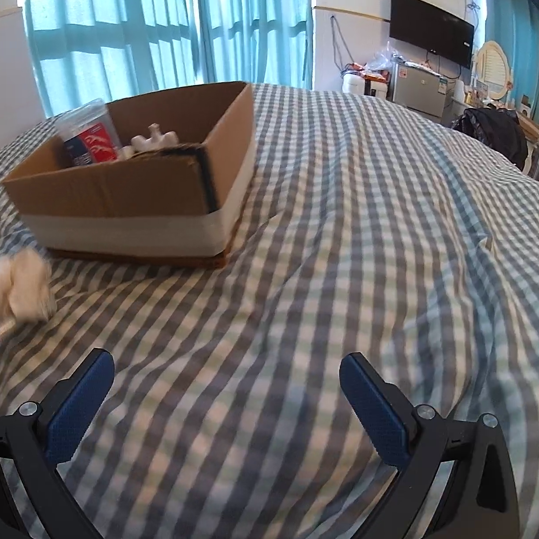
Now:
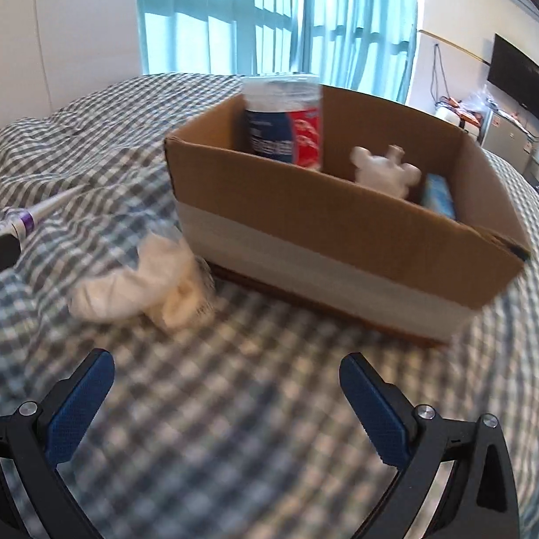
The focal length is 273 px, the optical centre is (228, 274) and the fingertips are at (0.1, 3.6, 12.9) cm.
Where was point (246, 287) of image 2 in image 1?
[80, 259]
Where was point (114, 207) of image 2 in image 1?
[6, 231]
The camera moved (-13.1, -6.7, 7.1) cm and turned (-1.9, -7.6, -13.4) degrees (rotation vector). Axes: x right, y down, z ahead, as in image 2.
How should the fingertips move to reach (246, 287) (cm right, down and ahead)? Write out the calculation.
Same point in image 1: (80, 259)
Lens distortion: too large to triangulate
Depth by eye ≈ 19.8 cm
Right of the camera = (x − centre x) × depth ÷ focal length = (246 − 228) × 19.8 ÷ 273 = 1.3 cm
Down from the camera = (y − centre y) × depth ÷ focal length = (287 − 274) × 19.8 ÷ 273 = 0.9 cm
From the fingertips = (right, down, depth) − fingertips = (1.3, 0.9, 19.8) − (0.1, 3.6, 12.9) = (1.2, -2.7, 6.9) cm
Between the fingers? no
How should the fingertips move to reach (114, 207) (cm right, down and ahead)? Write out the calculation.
Same point in image 1: (6, 231)
Lens distortion: too large to triangulate
Depth by eye ≈ 23.2 cm
Right of the camera ≈ -10.6 cm
Down from the camera ≈ -6.2 cm
From the fingertips = (right, down, depth) − fingertips = (-10.6, -6.2, 23.2) − (0.1, 3.6, 12.9) = (-10.7, -9.8, 10.3) cm
Between the fingers? no
